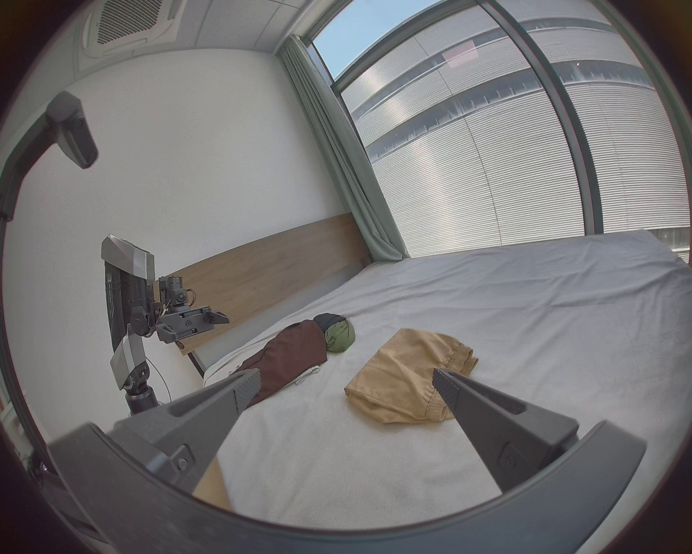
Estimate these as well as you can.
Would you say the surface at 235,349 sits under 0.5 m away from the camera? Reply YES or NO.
NO
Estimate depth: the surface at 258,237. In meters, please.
Approx. 1.074 m
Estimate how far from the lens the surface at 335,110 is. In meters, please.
Approx. 1.167 m
